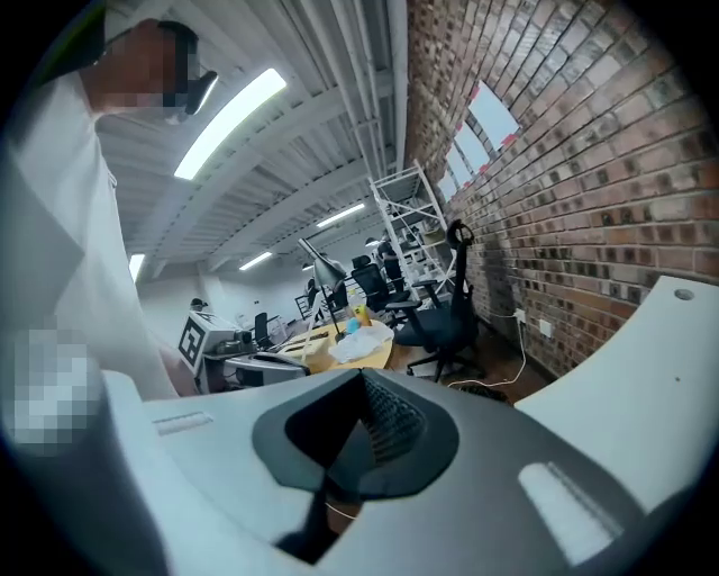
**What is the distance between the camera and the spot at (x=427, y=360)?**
131.3 cm

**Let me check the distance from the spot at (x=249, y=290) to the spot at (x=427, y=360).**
528.8 cm

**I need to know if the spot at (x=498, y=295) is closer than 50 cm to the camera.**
No

